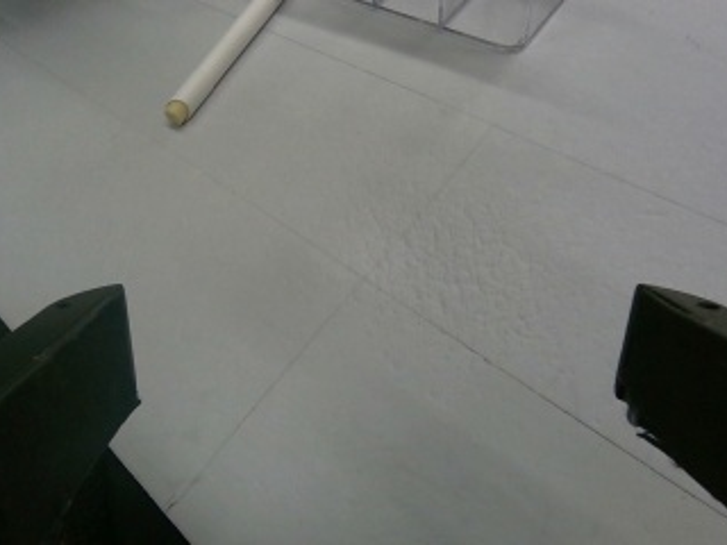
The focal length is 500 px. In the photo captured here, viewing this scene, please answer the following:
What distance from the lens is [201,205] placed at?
0.730 ft

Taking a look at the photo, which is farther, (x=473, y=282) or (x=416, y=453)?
(x=473, y=282)

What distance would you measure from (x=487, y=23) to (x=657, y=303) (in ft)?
0.70

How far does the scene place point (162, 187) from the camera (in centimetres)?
23.1

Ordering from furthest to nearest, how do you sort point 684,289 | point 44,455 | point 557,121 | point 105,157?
point 105,157 → point 557,121 → point 684,289 → point 44,455

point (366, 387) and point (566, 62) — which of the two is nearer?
point (366, 387)

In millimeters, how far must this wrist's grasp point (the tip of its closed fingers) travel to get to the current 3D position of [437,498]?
81

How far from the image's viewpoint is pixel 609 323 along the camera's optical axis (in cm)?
17.6

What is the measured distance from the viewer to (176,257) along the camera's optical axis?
0.693 feet

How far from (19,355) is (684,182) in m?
0.22

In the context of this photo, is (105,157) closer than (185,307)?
No

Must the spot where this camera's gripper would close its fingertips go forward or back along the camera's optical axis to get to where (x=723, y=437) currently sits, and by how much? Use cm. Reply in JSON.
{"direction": "back", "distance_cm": 3.7}

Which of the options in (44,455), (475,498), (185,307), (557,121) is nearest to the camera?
(44,455)

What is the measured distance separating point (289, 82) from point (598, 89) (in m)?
0.14

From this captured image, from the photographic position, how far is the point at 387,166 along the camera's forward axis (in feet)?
0.72

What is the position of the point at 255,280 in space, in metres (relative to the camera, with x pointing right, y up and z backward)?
(-0.045, -0.003, -0.201)

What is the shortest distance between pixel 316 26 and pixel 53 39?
17.6 centimetres

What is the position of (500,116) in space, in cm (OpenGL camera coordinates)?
(6.1, 6.9, -22.4)

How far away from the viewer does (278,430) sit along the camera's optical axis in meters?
0.17

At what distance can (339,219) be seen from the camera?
0.21 metres

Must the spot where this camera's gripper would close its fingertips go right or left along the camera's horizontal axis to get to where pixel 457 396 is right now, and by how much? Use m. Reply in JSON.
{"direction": "right", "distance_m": 0.031}

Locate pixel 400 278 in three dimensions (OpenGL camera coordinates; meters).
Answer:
(0.014, -0.002, -0.194)

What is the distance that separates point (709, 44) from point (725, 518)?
0.644ft

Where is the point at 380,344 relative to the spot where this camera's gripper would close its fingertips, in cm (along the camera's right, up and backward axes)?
(0.5, -2.0, -6.9)

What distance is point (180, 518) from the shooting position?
162 mm

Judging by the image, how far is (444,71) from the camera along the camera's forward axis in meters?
0.24

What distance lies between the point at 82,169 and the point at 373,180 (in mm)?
152
